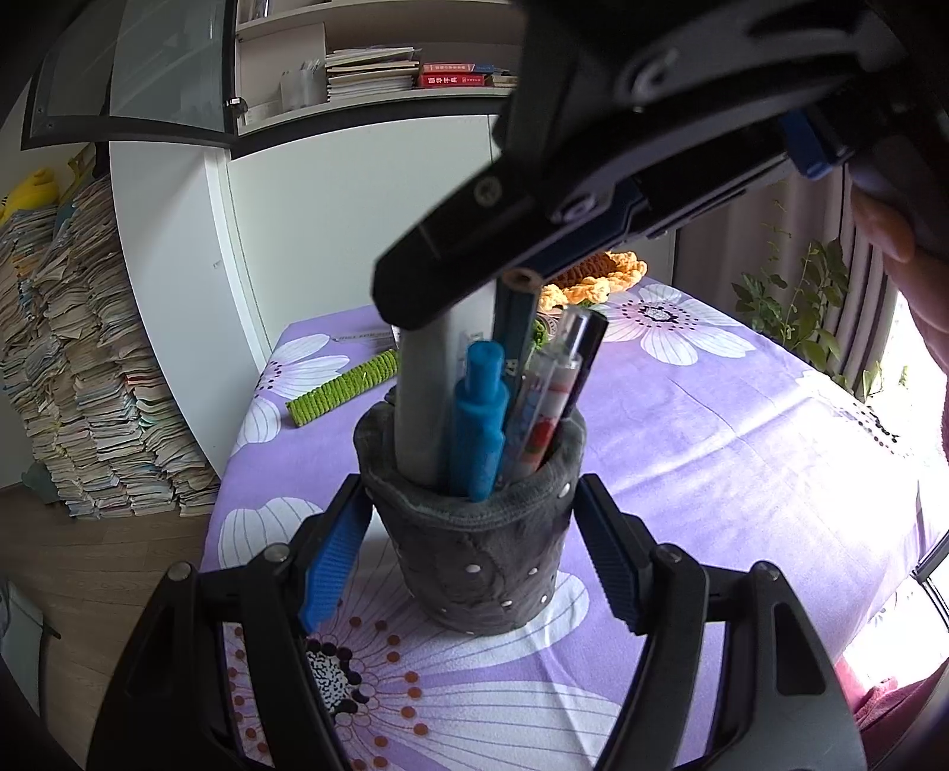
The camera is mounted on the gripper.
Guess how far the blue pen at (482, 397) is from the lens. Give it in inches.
2.8
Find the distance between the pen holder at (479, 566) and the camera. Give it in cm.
9.0
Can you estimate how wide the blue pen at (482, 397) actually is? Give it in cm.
1.0
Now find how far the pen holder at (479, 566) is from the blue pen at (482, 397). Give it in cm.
4.9
